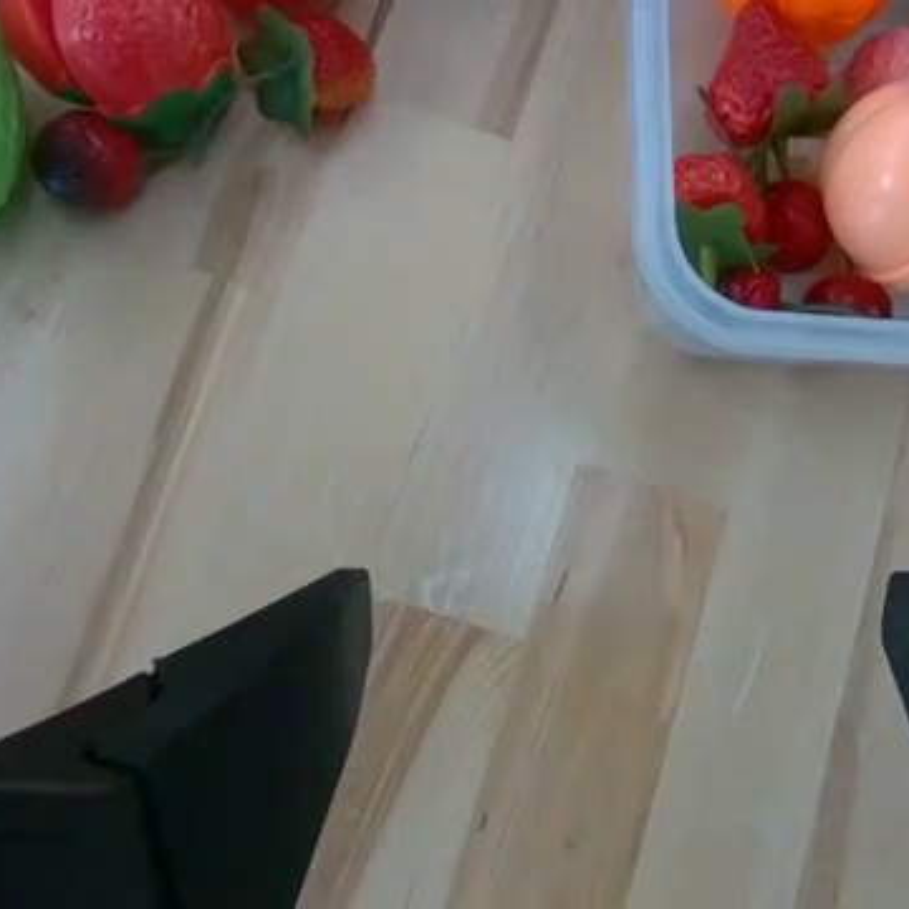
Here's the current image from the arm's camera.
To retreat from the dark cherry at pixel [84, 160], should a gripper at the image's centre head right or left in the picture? right
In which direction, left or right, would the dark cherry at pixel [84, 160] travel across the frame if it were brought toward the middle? right
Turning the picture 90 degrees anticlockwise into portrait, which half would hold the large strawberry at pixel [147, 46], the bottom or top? bottom
